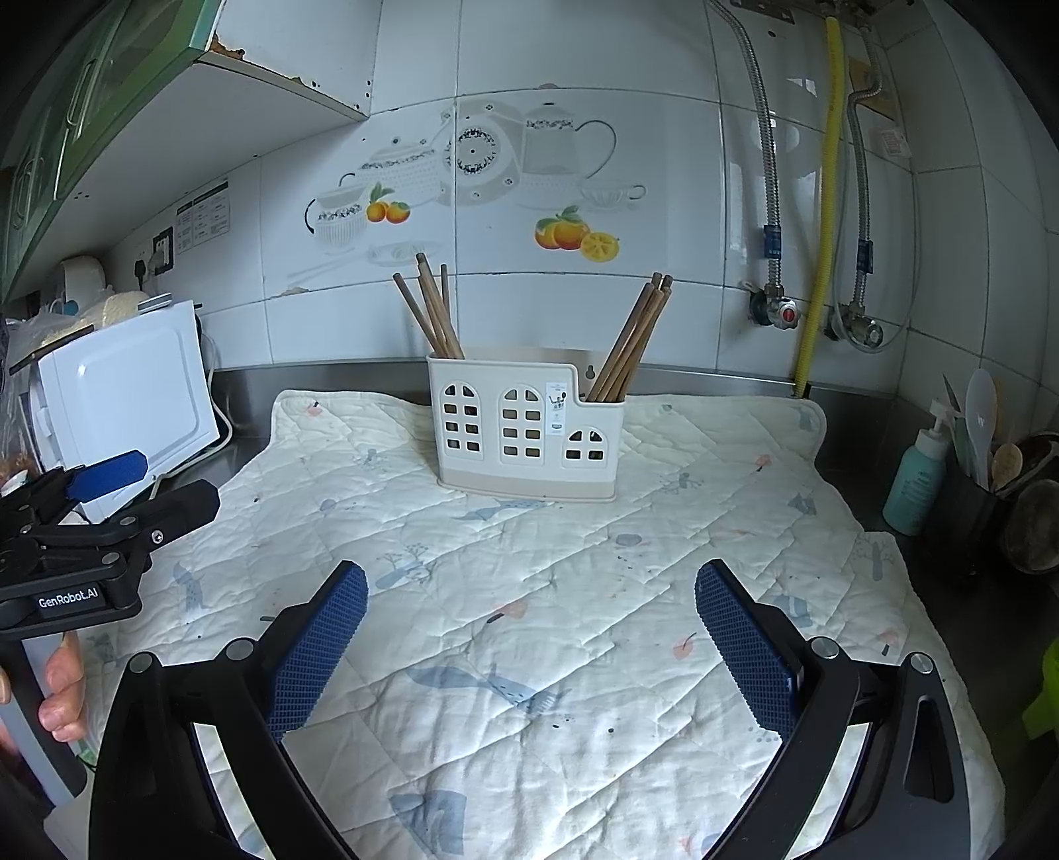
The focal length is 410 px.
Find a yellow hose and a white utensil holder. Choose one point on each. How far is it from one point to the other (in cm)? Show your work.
Yellow hose: pixel (811, 323), depth ≈ 40.8 cm
White utensil holder: pixel (516, 431), depth ≈ 39.2 cm
Gap in the image plane ≈ 39.6 cm
Depth gap = 40.8 − 39.2 = 1.6 cm
Straight-line distance = √(gap in the image plane² + depth gap²) = √(39.6² + 1.6²) = 39.6 cm
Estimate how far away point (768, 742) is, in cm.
16.0
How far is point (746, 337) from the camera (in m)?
0.449
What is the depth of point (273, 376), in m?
0.554
